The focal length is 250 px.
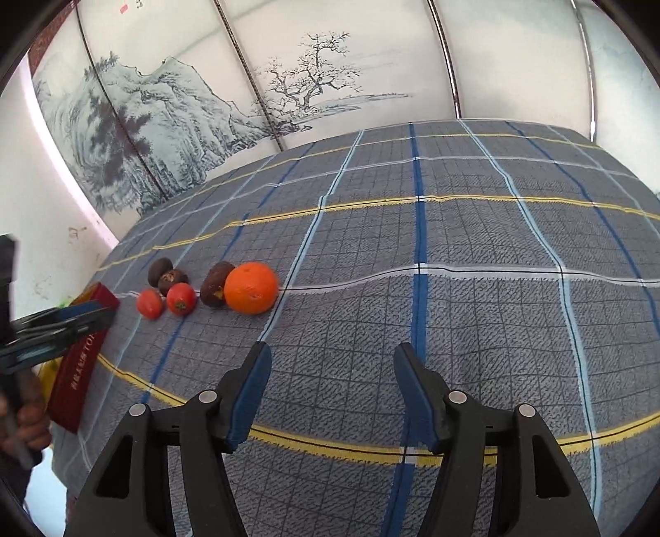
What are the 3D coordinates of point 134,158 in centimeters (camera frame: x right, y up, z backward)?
(-71.2, 44.0, -63.5)

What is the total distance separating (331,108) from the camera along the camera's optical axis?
21.34 inches

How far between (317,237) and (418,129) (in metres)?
0.336

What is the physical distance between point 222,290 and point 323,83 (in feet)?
1.918

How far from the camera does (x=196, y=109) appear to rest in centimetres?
54.5

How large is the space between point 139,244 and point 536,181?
28.61 inches

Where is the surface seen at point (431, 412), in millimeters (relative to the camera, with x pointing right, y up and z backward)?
(32, -41, -67)

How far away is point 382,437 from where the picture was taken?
104 mm

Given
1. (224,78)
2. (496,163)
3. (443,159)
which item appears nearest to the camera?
(496,163)

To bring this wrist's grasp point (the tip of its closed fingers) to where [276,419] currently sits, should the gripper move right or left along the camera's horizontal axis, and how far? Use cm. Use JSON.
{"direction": "left", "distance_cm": 3.2}

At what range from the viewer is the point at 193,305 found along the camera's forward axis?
215 millimetres

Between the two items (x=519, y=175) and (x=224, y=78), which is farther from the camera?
(x=224, y=78)

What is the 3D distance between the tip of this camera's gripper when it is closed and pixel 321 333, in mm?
31

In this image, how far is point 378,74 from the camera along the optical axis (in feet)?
1.485

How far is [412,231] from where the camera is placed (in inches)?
7.84

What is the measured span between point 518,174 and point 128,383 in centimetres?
47.5

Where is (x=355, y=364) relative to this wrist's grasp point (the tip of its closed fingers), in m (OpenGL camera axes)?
(0.013, -0.011, -0.008)

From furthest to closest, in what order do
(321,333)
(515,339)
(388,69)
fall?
(388,69) > (321,333) > (515,339)

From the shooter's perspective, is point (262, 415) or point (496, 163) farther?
point (496, 163)

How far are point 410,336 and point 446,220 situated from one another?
114 mm

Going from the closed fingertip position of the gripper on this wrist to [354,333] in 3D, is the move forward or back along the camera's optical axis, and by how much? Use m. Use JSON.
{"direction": "forward", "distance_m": 0.023}

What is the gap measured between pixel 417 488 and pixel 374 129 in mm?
564

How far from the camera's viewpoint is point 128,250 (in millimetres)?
486

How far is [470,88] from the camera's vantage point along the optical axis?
1.354 feet

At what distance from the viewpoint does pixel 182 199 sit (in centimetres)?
57.4

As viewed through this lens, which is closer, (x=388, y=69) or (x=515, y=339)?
(x=515, y=339)

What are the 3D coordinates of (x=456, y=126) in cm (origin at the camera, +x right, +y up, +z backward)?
(23.4, 28.4, -36.7)
